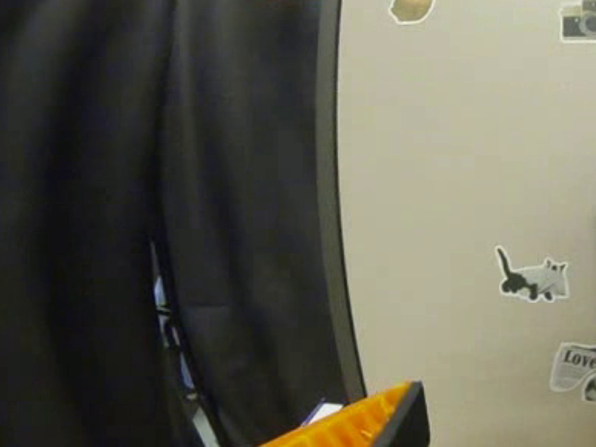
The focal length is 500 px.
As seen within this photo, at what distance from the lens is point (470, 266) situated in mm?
329

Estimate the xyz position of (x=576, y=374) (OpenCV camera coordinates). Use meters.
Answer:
(0.185, 0.129, 0.295)

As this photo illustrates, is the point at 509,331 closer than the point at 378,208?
Yes

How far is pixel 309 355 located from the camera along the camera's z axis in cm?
82.8

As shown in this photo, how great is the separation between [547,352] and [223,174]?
62.1 cm

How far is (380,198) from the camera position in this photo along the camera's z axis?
1.191 ft

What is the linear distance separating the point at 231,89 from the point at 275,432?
0.67 meters

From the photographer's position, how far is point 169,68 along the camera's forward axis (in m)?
0.79

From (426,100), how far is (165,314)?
0.65 meters

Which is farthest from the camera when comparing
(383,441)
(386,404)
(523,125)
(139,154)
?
(139,154)

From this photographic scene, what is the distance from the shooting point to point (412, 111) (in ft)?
1.12

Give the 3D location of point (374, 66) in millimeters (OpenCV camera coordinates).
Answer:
(51, -133, 354)

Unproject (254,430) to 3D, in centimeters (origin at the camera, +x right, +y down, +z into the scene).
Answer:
(-12.5, 42.5, 85.9)

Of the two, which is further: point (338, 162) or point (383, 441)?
point (338, 162)

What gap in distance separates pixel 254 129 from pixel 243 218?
0.526ft

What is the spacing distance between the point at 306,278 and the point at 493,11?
59.1 centimetres

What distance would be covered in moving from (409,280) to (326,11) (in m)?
0.25

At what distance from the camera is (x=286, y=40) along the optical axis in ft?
2.49

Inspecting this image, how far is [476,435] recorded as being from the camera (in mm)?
346

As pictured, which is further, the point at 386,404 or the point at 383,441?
the point at 386,404

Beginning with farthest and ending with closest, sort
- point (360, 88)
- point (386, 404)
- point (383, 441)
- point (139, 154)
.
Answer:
point (139, 154) → point (360, 88) → point (386, 404) → point (383, 441)

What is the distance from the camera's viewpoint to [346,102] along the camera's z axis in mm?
369

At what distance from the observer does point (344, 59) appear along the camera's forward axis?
1.202ft
